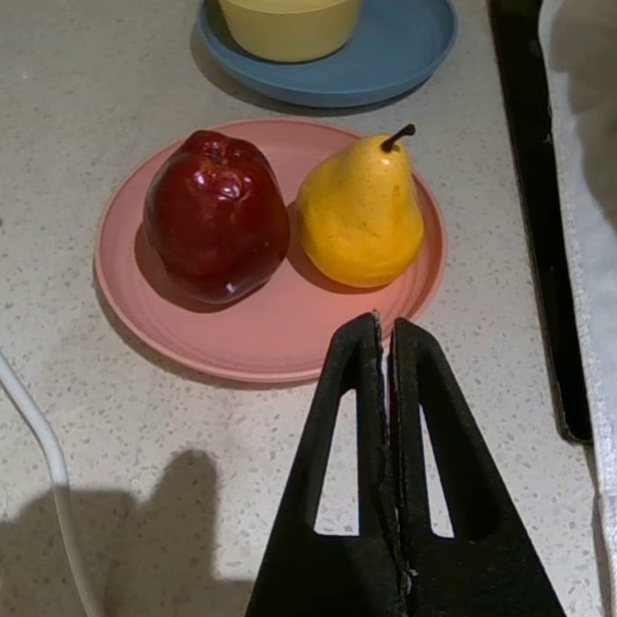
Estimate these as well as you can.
Query: Which is nearer the right edge of the frame, the yellow pear or the red apple?
Result: the yellow pear
Query: Imagine showing someone this image flipped left-to-right; which object would they see farther left, the yellow pear or the red apple?
Result: the yellow pear
